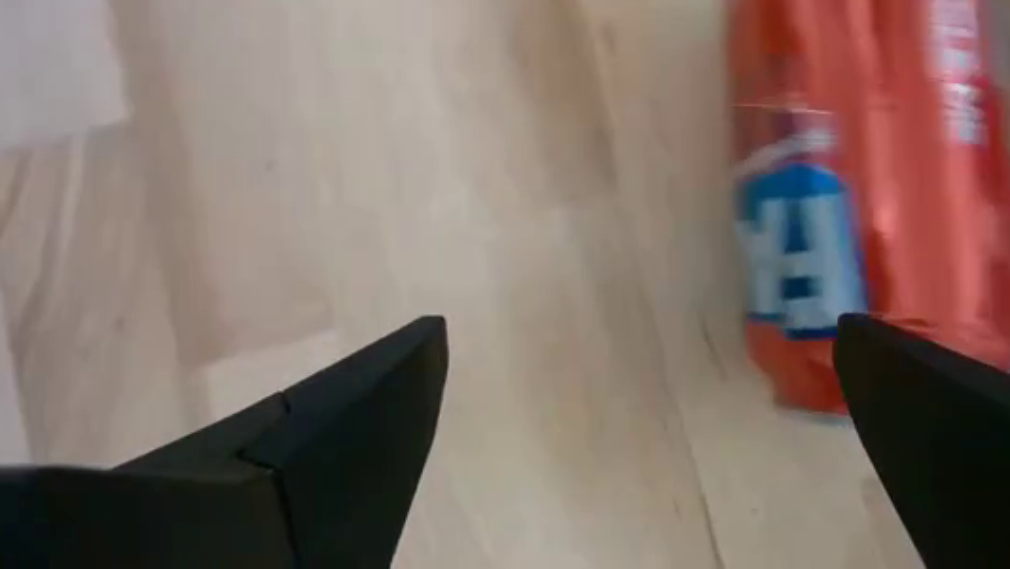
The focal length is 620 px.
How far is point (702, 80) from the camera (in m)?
0.197
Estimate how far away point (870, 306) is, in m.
0.130
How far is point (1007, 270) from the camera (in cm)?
13.0
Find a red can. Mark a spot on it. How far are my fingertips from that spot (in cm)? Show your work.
Where the fingertips would meet: at (653, 336), depth ≈ 10.9 cm
Red can: at (880, 219), depth ≈ 13.0 cm
Forward = object depth - fingertip depth = 13.0 - 10.9 = 2.1 cm
Right of the fingertips ≈ 5.0 cm
Down from the fingertips ≈ -2.1 cm
Straight-line distance = sqrt(forward^2 + right^2 + down^2) = sqrt(2.1^2 + 5.0^2 + (-2.1)^2) = 5.8 cm
